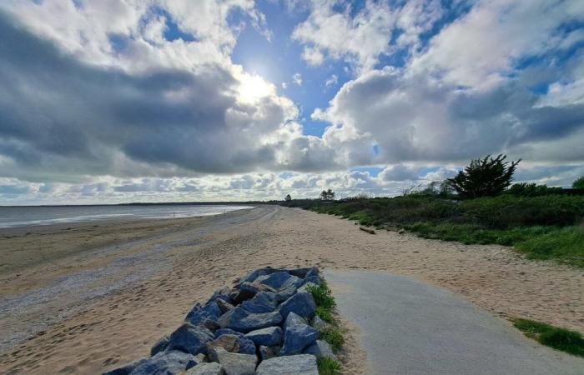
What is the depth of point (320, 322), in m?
4.71
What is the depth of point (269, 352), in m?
4.00
